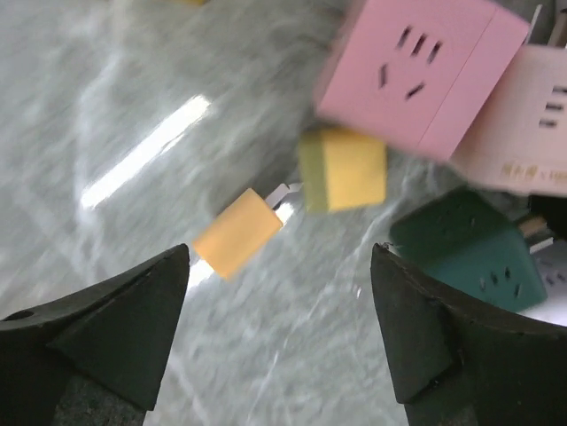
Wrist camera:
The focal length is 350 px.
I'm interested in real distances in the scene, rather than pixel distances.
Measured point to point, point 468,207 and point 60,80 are 23.4 cm apart.
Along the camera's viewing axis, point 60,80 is 18.6 cm out.
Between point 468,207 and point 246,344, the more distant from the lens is point 246,344.
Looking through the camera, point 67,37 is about 17.7 cm away.
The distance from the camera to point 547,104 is 13.6 cm.
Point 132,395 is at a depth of 9.9 cm.
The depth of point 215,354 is 27.4 cm.
